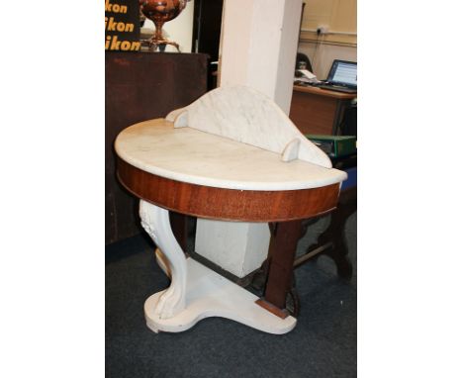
### What's the depth to the marble table top at x=216, y=160? Give it in feet. Answer in a sentence.
The marble table top at x=216, y=160 has a depth from the camera of 6.8 ft.

### depth of the marble raised back
Give it in feet. Answer in a sentence.
Along the camera's viewing axis, the marble raised back is 7.4 ft out.

### If I drew a straight line from the marble table top at x=216, y=160 to the white painted table base at x=197, y=287, how long would it be? Give it in feet. Answer in a sentence.
The actual distance between the marble table top at x=216, y=160 and the white painted table base at x=197, y=287 is close to 2.8 ft.

### Give me the range from the camera to the white painted table base at x=197, y=287. Give it in feet. Answer in a sentence.
In this image, the depth of the white painted table base at x=197, y=287 is roughly 8.9 ft.

